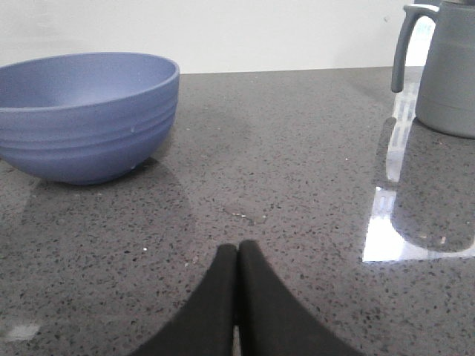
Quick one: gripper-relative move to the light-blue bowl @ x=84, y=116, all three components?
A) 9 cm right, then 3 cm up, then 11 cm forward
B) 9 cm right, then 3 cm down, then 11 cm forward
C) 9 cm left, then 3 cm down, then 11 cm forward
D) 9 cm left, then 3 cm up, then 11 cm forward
D
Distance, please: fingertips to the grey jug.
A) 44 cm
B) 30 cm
B
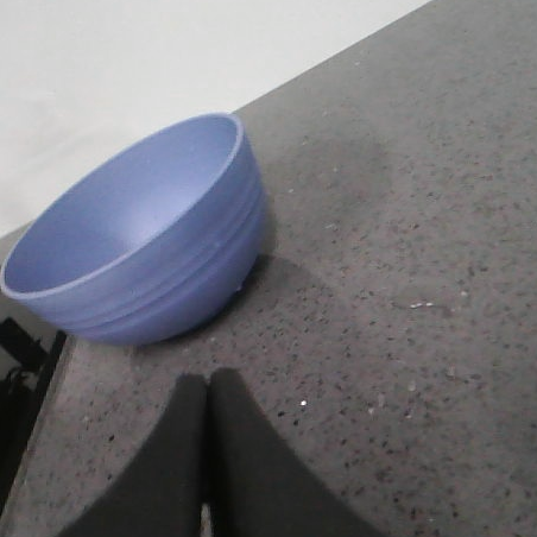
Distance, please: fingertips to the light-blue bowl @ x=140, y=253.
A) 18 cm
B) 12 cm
B
